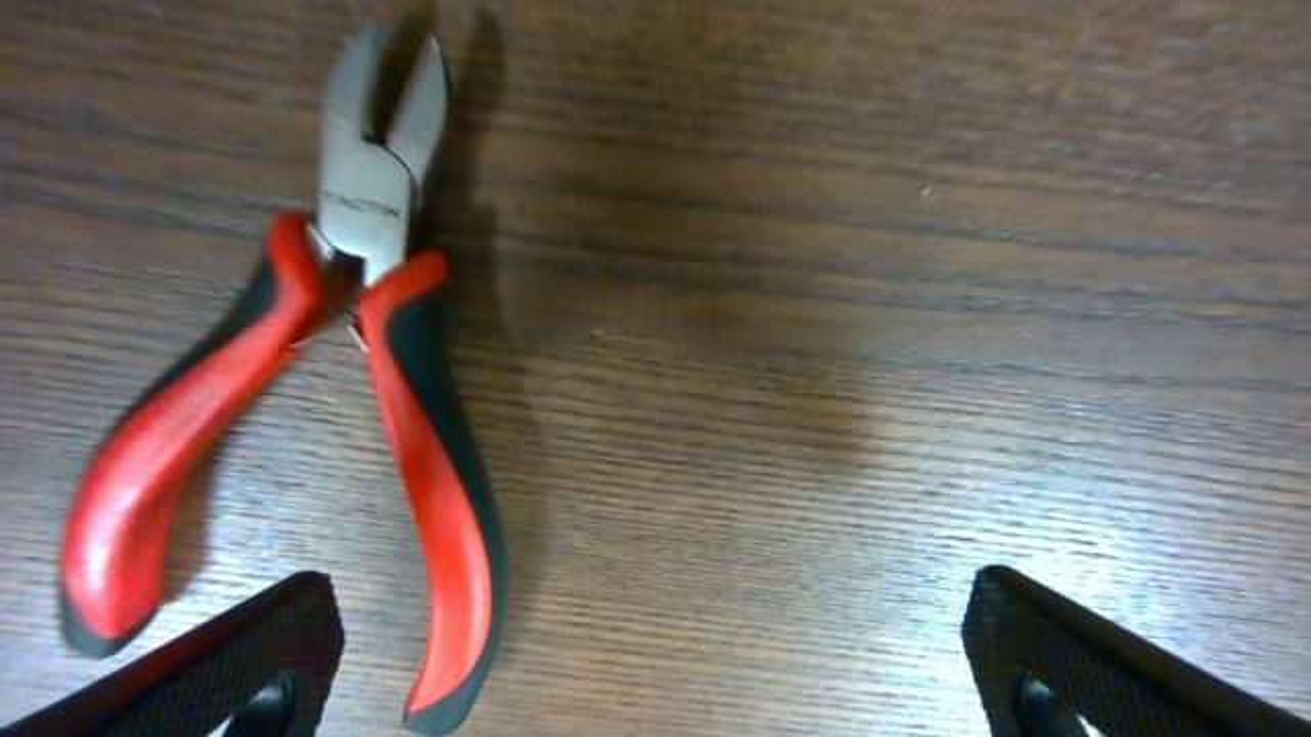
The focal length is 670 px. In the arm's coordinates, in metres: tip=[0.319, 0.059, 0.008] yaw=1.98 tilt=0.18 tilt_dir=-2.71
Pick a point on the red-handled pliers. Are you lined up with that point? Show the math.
Red-handled pliers: at (369, 244)
Spot straight below the gripper: (653, 535)
Offset right in the picture ≈ -0.038 m
Offset up in the picture ≈ 0.050 m
Picture right, in the arm's axes = (cos(yaw), sin(yaw)) = (cos(1.98), sin(1.98)) = (-0.398, 0.917)
Picture up, in the arm's axes = (-sin(yaw), cos(yaw)) = (-0.917, -0.398)
Move = offset right * picture right + offset up * picture up = -0.038 * (-0.398, 0.917) + 0.050 * (-0.917, -0.398) = (-0.031, -0.055) m
New position = tip + move = (0.319, 0.059) + (-0.031, -0.055) = (0.288, 0.004) m
Distance to move = sqrt((-0.031)^2 + (-0.055)^2) = 0.063 m
Lined up (within 0.02 m)? 0.063 >= 0.02, so no
